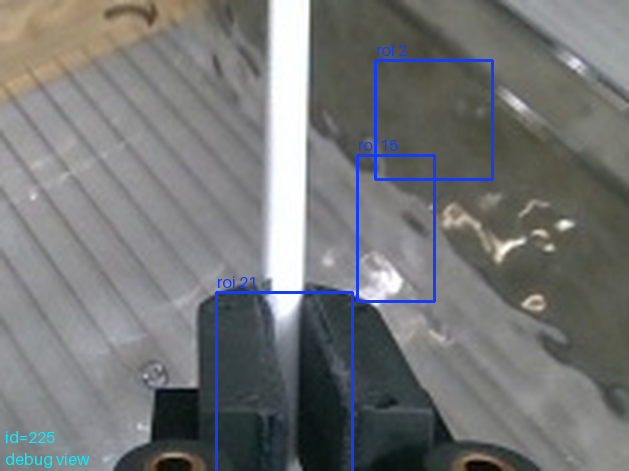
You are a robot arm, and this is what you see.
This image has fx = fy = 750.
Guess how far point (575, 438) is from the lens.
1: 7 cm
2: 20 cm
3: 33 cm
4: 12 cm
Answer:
2
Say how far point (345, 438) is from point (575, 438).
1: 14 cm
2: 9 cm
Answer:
1
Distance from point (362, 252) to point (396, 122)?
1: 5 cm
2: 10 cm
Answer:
1
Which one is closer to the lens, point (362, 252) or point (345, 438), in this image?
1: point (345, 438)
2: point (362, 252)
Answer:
1
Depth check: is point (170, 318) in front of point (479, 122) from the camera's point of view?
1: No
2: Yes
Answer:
1
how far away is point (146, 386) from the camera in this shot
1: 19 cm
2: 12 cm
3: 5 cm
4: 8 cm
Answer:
1
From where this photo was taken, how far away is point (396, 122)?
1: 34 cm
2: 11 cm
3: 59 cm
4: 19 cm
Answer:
4
